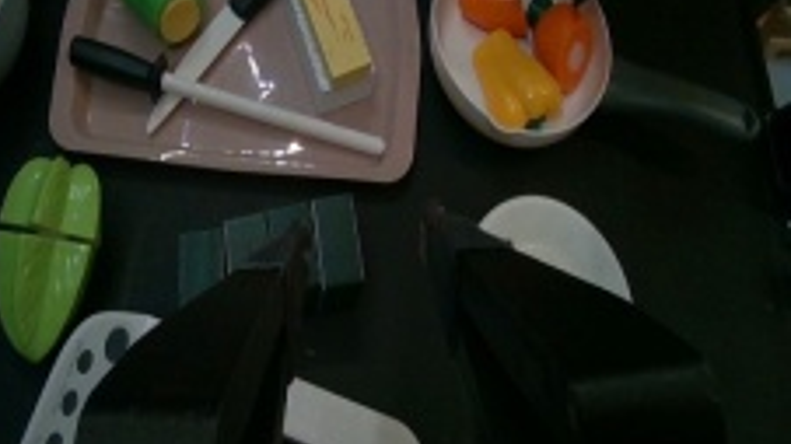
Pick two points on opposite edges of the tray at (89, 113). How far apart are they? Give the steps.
True size ~ 21.5 cm
Opposite edges: (63, 22), (418, 61)
Apparent size = sqrt((418 - 63)**2 + (61 - 22)**2) = 357 px
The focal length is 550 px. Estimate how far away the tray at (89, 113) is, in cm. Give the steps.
Depth = focal length * true size / apparent size = 550 * 21.5 / 357 = 33.1 cm
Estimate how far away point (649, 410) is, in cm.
7.1
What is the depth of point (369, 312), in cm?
29.5
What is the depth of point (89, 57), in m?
0.311
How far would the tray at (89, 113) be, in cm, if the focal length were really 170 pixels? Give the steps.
Depth = focal length * true size / apparent size = 170 * 21.5 / 357 = 10.2 cm
